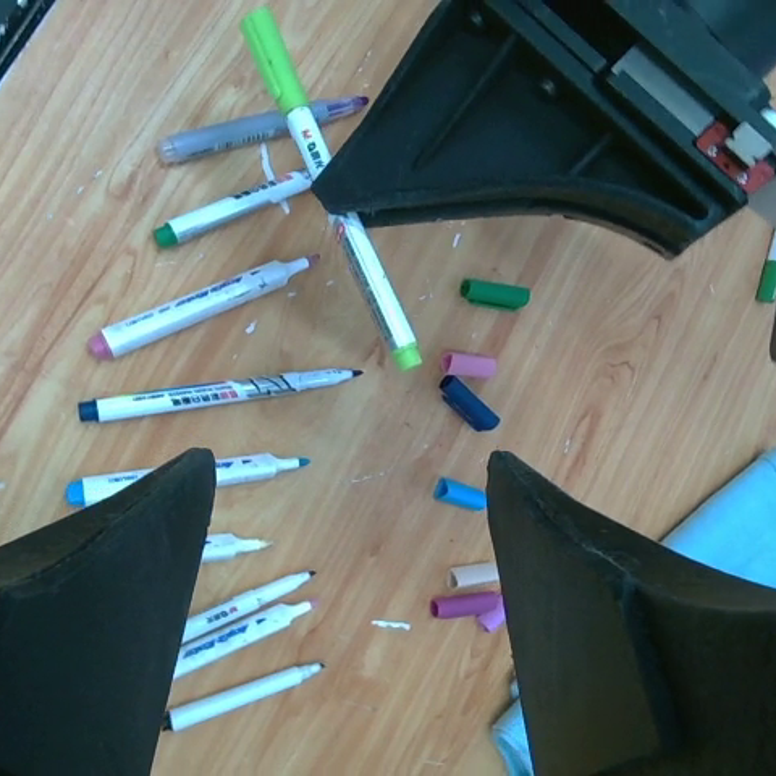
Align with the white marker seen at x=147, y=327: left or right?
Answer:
left
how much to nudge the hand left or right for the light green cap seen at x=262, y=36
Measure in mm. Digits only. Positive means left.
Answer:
33
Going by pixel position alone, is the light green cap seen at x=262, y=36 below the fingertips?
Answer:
no
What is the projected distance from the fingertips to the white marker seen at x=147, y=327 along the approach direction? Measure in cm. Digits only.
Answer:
11.4
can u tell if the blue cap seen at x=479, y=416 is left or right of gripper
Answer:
right
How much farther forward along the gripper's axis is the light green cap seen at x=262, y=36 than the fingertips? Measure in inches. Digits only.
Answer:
5.9
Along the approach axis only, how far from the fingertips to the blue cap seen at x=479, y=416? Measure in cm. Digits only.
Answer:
13.5
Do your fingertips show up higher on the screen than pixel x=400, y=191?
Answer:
no
